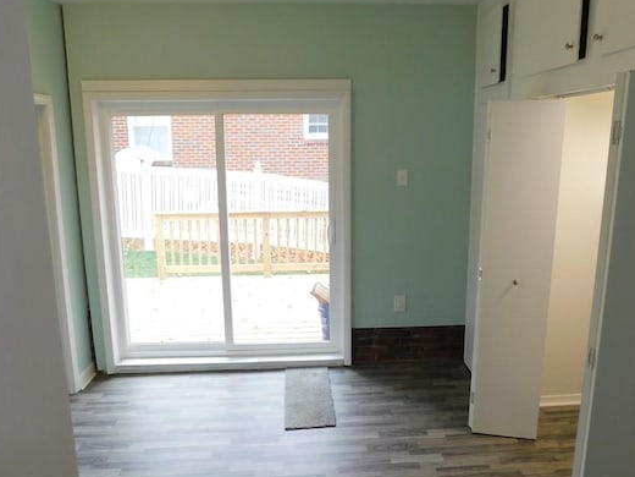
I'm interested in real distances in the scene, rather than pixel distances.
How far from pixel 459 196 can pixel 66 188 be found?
275cm

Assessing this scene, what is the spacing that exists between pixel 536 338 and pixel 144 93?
2.92m

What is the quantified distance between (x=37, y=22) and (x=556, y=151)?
3085 millimetres

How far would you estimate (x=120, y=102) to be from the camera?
3.36 meters

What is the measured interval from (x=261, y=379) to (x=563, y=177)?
96.9 inches

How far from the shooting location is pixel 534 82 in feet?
8.27

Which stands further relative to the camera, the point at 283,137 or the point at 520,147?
the point at 283,137

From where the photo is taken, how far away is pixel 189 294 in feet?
12.4

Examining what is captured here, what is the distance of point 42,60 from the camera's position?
2995 millimetres

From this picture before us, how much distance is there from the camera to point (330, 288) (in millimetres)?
3734

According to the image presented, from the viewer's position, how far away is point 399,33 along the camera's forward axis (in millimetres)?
3271

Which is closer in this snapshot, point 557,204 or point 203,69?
point 557,204

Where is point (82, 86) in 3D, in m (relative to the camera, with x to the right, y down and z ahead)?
(-1.57, -1.02, 3.28)

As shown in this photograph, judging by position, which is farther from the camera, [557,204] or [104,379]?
[104,379]

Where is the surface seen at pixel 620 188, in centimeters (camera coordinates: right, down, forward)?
(98, -16, 151)

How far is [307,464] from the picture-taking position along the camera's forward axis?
2.58 meters

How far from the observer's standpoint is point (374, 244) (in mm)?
3564

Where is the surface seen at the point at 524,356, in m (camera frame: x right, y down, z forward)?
(1.18, 0.67, 2.68)

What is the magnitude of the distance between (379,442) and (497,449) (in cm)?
67

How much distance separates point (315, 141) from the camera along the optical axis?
138 inches

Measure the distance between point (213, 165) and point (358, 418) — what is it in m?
2.02
